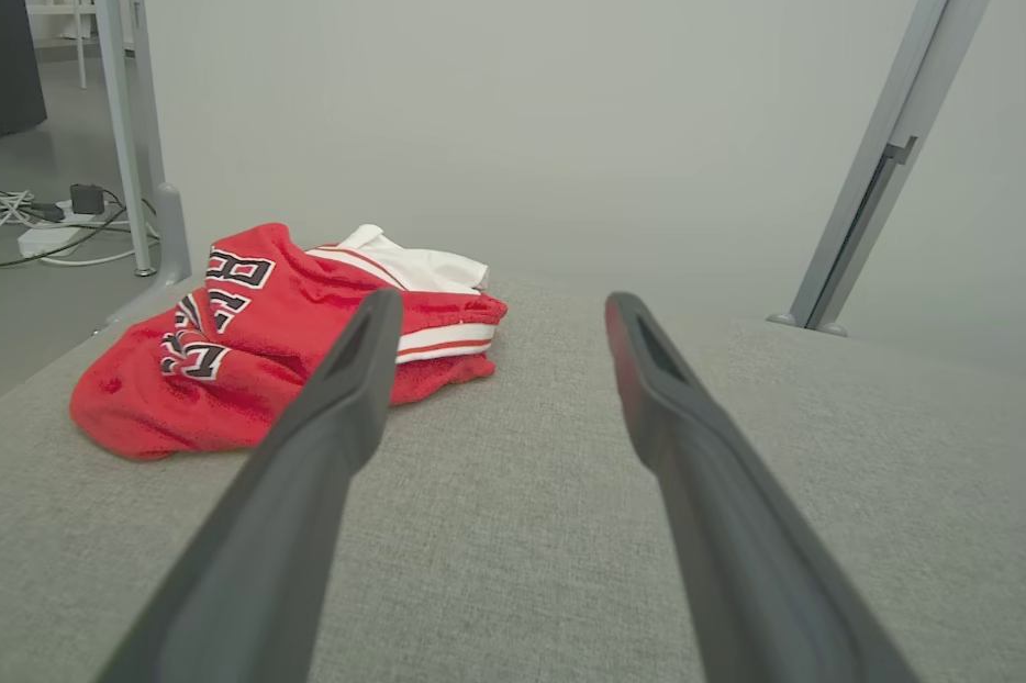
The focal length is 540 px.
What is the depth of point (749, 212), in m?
0.69
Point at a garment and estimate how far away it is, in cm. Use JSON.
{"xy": [192, 382], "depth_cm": 25.2}
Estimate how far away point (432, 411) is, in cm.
28.9
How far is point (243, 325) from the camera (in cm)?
26.8
